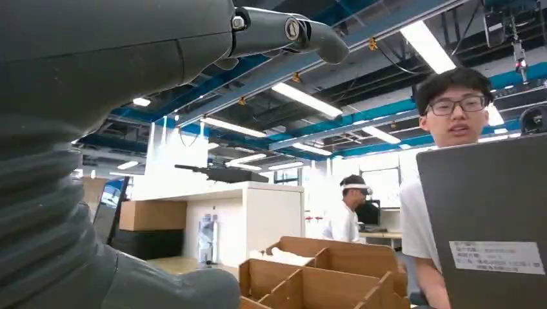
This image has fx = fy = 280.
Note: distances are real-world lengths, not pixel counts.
How long would a straight line from pixel [458, 155] to pixel [435, 158] be? Tell me briefly.
Answer: From pixel [458, 155] to pixel [435, 158] it is 19mm.
What's the range from the camera to pixel [458, 155]? Tell me briefly.
Answer: The distance between the lens and pixel [458, 155] is 252mm.
What depth does the camera see pixel [435, 158] at? Tell me briefly.
Answer: The range from the camera to pixel [435, 158] is 264mm.
